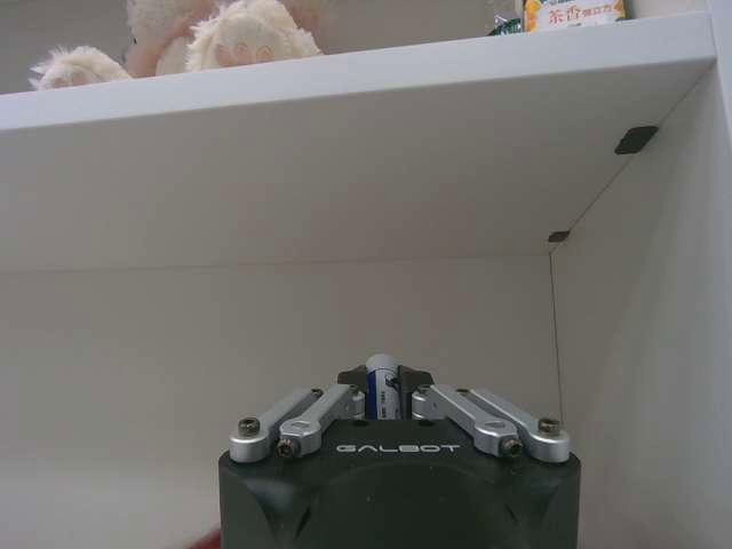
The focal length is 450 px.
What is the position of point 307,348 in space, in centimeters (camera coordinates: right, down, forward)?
(-4.7, 6.2, 39.5)

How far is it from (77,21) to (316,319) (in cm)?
44.2

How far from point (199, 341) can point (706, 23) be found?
400 millimetres

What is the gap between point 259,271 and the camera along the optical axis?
1.357ft

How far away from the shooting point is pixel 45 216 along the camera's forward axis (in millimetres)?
293

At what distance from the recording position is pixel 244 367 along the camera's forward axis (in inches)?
15.77

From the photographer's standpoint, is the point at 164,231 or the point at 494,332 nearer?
the point at 164,231

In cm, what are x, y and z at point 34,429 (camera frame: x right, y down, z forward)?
(-31.3, 14.5, 42.6)

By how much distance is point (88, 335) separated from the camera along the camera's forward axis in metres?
0.432

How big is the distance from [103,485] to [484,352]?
36.1cm

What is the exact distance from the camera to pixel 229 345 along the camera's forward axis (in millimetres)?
407

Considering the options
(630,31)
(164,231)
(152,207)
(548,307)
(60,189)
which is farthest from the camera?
(548,307)

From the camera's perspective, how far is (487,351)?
369mm

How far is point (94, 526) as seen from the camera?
40.0 centimetres

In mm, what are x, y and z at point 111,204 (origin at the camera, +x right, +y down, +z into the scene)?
(-152, -45, 270)

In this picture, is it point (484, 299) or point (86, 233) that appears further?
point (484, 299)

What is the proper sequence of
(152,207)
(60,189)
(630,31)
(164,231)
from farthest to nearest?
1. (164,231)
2. (152,207)
3. (60,189)
4. (630,31)

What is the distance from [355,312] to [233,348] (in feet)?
0.379

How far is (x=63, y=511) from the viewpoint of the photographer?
0.407 metres

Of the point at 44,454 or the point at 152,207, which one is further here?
the point at 44,454

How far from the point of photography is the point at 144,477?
0.398 metres

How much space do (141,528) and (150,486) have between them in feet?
0.118

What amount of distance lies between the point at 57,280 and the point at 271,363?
240 millimetres
